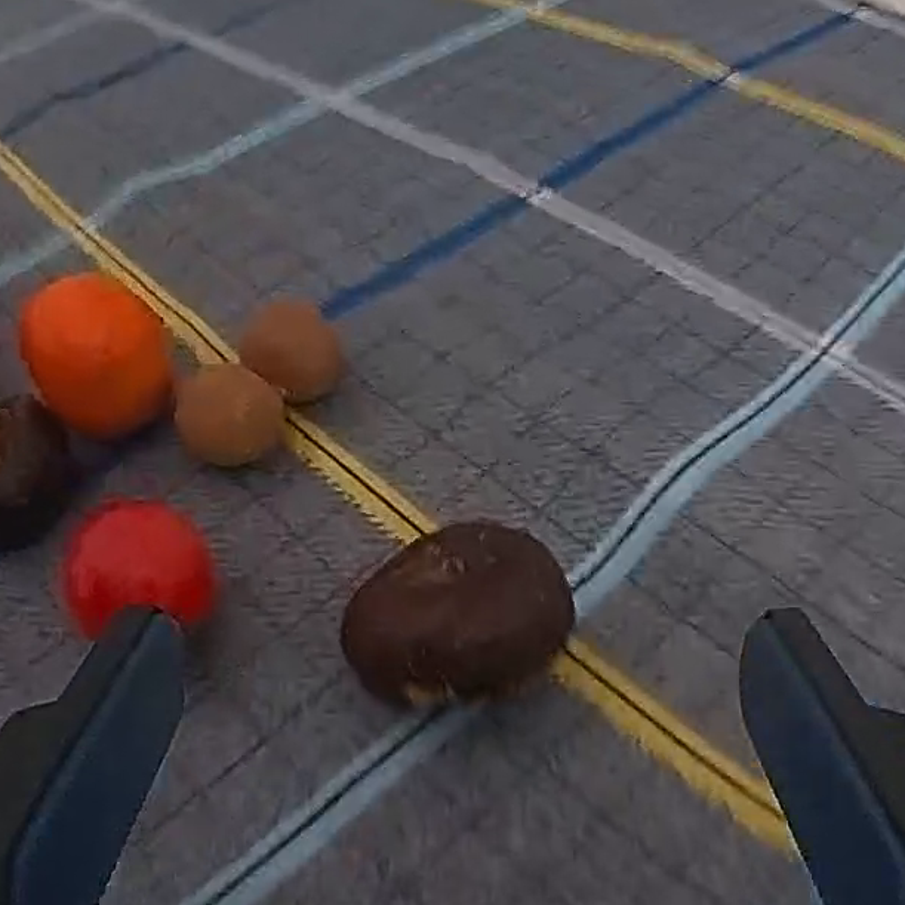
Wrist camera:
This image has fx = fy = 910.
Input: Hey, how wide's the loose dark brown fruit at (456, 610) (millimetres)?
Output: ~40 mm.
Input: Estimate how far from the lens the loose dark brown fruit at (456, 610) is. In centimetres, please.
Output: ~14.8 cm.
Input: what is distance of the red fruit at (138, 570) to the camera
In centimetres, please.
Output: ~16.2 cm.
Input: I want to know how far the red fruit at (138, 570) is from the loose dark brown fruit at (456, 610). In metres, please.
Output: ~0.062 m.
